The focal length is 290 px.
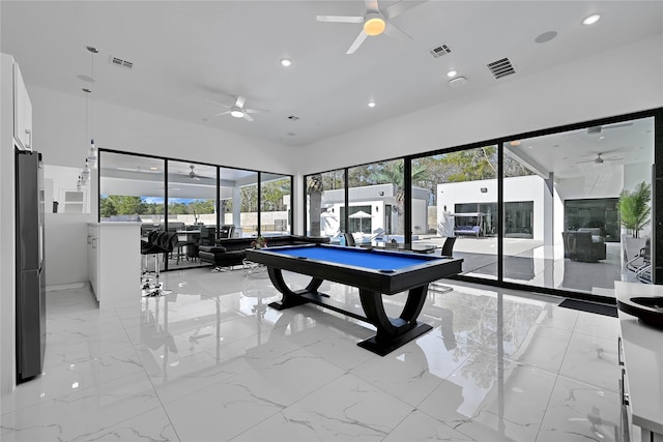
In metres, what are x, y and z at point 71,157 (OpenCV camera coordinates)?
(-4.98, -1.21, 5.53)

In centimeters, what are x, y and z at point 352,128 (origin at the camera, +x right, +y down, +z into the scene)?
(56, -245, 765)

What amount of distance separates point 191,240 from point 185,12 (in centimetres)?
551

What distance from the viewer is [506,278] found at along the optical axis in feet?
17.2

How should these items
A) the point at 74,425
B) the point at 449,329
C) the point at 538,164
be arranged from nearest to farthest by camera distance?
the point at 74,425
the point at 449,329
the point at 538,164

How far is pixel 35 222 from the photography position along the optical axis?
2311 mm

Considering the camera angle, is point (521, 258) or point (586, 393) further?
point (521, 258)

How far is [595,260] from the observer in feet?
14.9

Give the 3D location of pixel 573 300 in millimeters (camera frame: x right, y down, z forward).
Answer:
(3680, 1214, 4383)

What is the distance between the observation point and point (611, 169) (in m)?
4.43

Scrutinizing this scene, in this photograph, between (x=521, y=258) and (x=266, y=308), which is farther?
(x=521, y=258)

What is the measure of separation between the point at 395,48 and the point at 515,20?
1.43 meters

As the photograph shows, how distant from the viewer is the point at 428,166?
6359 mm

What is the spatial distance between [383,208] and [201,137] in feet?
16.4

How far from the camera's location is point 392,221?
7.21m

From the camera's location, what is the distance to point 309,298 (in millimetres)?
4000

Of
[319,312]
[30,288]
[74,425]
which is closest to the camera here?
[74,425]

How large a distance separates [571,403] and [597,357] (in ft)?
3.13

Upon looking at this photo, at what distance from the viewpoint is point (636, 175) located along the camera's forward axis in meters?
4.14

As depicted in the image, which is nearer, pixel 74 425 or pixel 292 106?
pixel 74 425

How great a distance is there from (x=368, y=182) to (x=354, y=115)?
1884mm

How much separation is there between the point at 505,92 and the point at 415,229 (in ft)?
10.3

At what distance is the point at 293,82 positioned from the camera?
5.04 m
